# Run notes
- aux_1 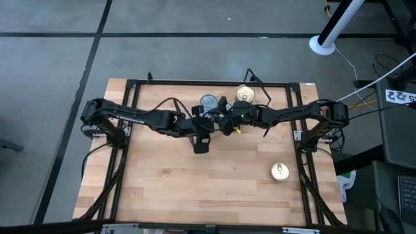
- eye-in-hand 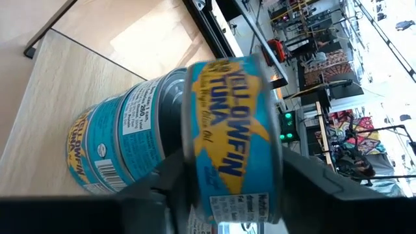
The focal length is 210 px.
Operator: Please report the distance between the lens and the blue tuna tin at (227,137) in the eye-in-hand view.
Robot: approx. 7.7 centimetres
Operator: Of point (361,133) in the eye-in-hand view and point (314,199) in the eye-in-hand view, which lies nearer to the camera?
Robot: point (314,199) in the eye-in-hand view
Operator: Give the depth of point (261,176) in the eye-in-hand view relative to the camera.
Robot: approx. 7.7 centimetres
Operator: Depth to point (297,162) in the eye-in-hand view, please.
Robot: approx. 8.0 centimetres
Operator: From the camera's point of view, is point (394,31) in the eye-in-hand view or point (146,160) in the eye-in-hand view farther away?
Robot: point (394,31) in the eye-in-hand view
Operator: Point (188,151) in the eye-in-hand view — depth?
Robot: approx. 8.0 centimetres
